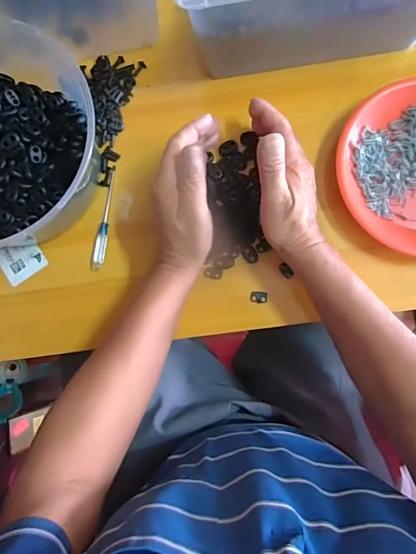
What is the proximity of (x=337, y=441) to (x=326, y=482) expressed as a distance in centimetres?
14.5

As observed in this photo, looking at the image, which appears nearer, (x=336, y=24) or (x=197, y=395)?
(x=336, y=24)

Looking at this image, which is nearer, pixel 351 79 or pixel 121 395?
pixel 121 395

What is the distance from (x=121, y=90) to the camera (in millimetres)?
464

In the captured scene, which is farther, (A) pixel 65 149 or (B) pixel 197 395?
(B) pixel 197 395

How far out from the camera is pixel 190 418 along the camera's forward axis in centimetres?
48.1

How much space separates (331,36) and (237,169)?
16.3cm

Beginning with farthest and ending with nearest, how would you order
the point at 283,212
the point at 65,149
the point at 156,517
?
the point at 65,149, the point at 283,212, the point at 156,517

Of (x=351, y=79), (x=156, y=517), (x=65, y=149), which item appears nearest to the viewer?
(x=156, y=517)

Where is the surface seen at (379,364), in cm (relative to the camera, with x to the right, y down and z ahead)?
(15.4, 7.9, 35.3)

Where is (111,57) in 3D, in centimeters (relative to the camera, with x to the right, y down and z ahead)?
(-11.6, -26.3, 47.1)

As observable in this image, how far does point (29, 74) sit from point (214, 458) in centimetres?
47.5

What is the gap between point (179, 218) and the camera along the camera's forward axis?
35.7 centimetres

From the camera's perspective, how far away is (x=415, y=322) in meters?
0.678

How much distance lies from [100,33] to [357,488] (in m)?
0.555

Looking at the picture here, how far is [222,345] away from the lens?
2.071 ft

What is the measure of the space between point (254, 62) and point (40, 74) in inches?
9.90

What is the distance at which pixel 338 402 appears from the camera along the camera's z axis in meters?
0.482

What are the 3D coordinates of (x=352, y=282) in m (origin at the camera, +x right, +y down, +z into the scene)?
(0.134, 0.005, 0.363)

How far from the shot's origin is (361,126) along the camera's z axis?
0.429m

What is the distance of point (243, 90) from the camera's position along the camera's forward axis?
472mm

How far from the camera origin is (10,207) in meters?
0.421

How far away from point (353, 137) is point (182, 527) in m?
0.401
